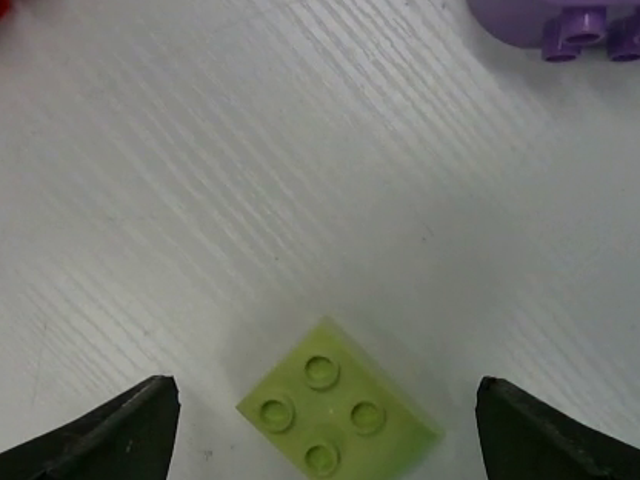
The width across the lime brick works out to 4.4 cm.
